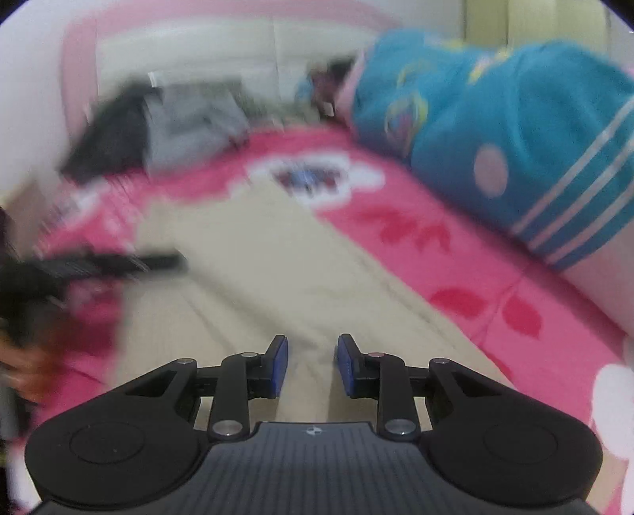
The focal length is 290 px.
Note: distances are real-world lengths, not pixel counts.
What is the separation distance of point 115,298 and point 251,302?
0.14 m

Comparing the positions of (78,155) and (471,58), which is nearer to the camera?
(471,58)

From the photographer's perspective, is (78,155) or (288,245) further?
(78,155)

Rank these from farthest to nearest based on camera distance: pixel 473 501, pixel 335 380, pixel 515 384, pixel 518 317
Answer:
pixel 518 317
pixel 515 384
pixel 335 380
pixel 473 501

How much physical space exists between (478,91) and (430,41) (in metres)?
0.50

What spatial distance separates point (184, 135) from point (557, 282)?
663 millimetres

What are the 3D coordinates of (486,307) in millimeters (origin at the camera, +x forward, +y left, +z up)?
(241, -161, -34)

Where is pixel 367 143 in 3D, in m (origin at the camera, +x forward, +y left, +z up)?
(0.578, -0.114, 0.269)

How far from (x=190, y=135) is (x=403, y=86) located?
43.3cm

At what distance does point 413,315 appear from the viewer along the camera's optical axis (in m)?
0.20

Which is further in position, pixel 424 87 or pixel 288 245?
pixel 424 87

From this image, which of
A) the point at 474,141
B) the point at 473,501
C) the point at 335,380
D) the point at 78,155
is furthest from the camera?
the point at 78,155

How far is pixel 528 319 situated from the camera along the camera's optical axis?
224mm

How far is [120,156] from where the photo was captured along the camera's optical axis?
1.639 ft

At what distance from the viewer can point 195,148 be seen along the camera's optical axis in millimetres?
526

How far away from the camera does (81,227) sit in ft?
1.10

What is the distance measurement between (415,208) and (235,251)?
0.26 m

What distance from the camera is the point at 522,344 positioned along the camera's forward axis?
0.669 ft

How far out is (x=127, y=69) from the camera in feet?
2.08

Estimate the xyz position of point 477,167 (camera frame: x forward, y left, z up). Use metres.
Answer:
(0.303, -0.199, 0.124)

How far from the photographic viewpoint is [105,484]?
0.03 m

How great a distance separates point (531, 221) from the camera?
0.25 m

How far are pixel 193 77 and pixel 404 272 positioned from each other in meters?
0.89
